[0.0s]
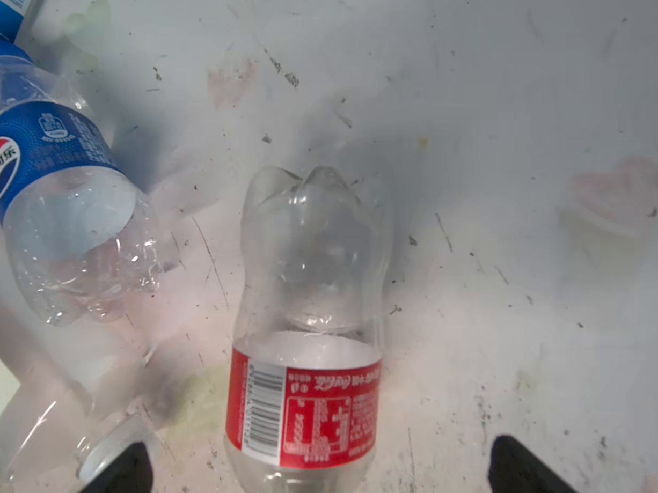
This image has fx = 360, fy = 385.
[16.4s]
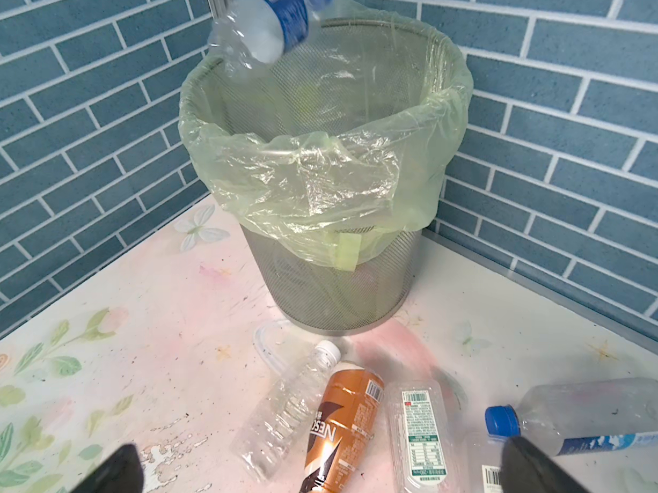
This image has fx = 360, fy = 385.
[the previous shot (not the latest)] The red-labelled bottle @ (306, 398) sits 123 millimeters from the camera.
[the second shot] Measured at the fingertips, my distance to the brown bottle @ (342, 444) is 284 millimeters.
